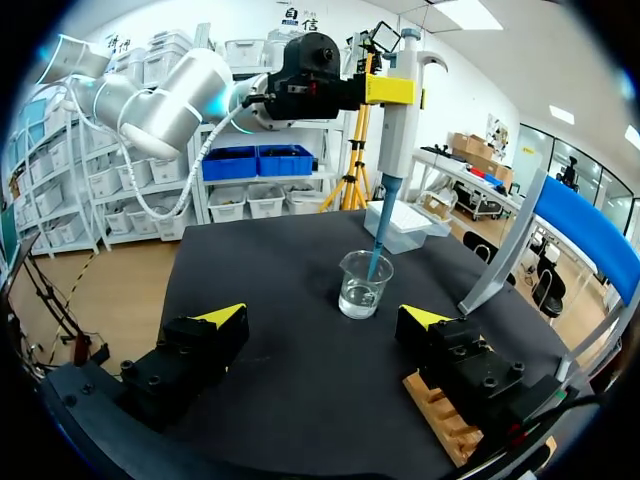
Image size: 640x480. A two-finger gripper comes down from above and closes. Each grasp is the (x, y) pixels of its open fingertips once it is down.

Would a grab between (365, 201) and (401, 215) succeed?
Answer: Yes

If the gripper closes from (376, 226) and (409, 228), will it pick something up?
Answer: No

